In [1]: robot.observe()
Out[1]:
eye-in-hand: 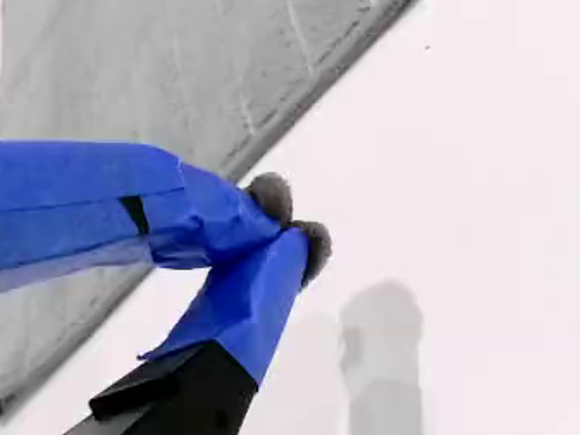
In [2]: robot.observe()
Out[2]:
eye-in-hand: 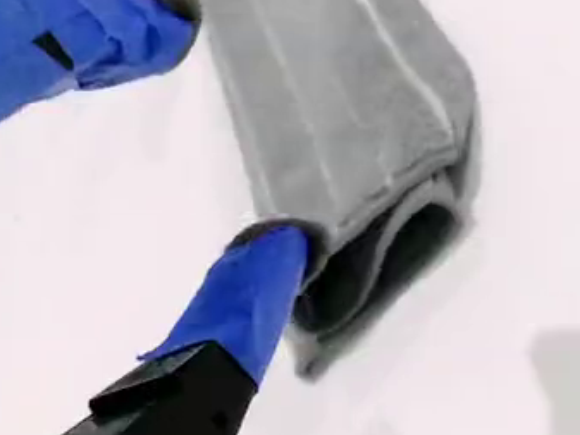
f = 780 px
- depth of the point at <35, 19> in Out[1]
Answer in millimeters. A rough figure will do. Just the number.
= 408
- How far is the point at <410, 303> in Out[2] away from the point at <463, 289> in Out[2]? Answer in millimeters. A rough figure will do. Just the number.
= 26
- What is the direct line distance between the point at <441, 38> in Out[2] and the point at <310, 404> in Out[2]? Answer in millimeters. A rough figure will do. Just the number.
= 147
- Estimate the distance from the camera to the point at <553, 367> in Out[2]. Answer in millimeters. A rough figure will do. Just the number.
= 207
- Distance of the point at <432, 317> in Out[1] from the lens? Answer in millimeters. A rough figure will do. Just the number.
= 149
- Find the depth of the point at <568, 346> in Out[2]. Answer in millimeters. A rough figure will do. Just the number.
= 205
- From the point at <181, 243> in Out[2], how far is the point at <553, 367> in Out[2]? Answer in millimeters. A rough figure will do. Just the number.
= 253
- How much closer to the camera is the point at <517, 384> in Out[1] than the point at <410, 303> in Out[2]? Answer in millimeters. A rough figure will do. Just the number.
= 133
